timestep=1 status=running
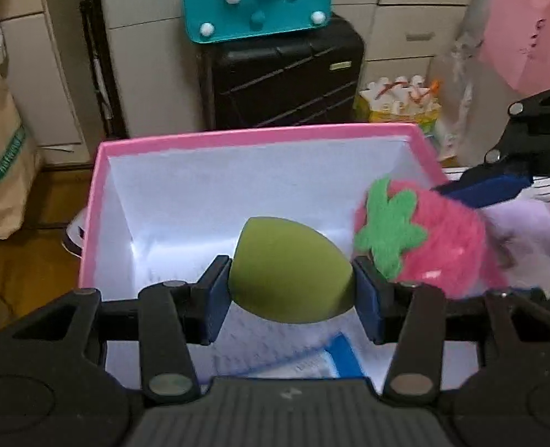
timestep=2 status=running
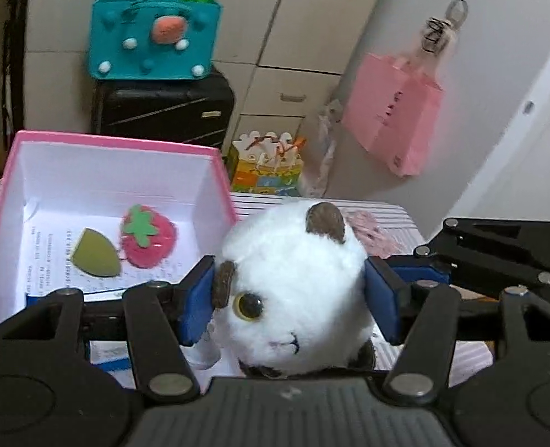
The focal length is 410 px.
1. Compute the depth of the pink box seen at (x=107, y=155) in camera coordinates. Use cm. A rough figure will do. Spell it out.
Thirty-eight centimetres.
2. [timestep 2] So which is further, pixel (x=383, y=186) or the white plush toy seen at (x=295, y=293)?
Pixel (x=383, y=186).
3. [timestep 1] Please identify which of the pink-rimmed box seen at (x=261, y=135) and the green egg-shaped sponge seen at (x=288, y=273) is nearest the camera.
The green egg-shaped sponge.
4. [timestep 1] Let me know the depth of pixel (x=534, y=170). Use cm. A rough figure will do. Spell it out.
Fifteen centimetres.
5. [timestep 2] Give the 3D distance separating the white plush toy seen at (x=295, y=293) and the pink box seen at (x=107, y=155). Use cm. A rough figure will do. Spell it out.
Thirty centimetres.
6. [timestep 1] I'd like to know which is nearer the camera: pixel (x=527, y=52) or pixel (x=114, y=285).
Pixel (x=114, y=285).
